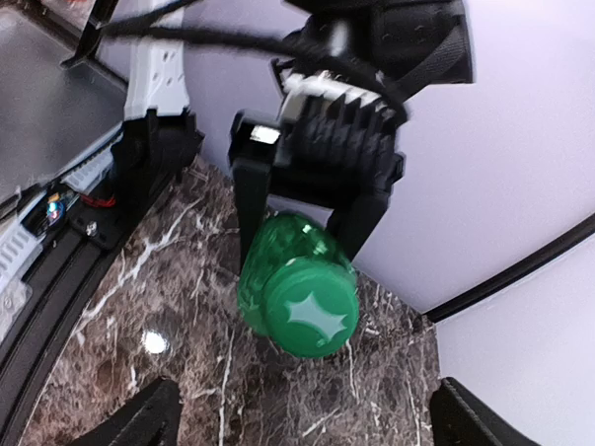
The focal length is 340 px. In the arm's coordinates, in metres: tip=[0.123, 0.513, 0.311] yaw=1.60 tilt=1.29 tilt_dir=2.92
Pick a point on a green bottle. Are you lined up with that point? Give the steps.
Green bottle: at (297, 283)
Going straight down, the gripper lands at: (111, 431)
Gap right in the picture ≈ -0.017 m, ignoring height (the point only appears right of the landing spot because of the viewpoint)
Gap up in the picture ≈ 0.029 m
Picture right, in the arm's axes = (cos(yaw), sin(yaw)) = (cos(1.60), sin(1.60)) = (-0.029, 1.000)
Picture up, in the arm's axes = (-sin(yaw), cos(yaw)) = (-1.000, -0.029)
Move = gap right * picture right + gap up * picture up = -0.017 * (-0.029, 1.000) + 0.029 * (-1.000, -0.029) = (-0.029, -0.018) m
Goal = tip + move = (0.123, 0.513) + (-0.029, -0.018) = (0.094, 0.495) m
Distance to move = sqrt((-0.029)^2 + (-0.018)^2) = 0.034 m
Lined up (within 0.02 m)? 0.034 >= 0.02, so no
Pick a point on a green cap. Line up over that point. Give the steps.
Green cap: at (310, 300)
Going straight down, the gripper lands at: (111, 431)
Gap right in the picture ≈ -0.011 m, ignoring height (the point only appears right of the landing spot because of the viewpoint)
Gap up in the picture ≈ 0.025 m
Picture right, in the arm's axes = (cos(yaw), sin(yaw)) = (cos(1.60), sin(1.60)) = (-0.029, 1.000)
Picture up, in the arm's axes = (-sin(yaw), cos(yaw)) = (-1.000, -0.029)
Move = gap right * picture right + gap up * picture up = -0.011 * (-0.029, 1.000) + 0.025 * (-1.000, -0.029) = (-0.025, -0.012) m
Goal = tip + move = (0.123, 0.513) + (-0.025, -0.012) = (0.098, 0.501) m
Distance to move = sqrt((-0.025)^2 + (-0.012)^2) = 0.028 m
Lined up to begin with (within 0.02 m)? 0.028 >= 0.02, so no
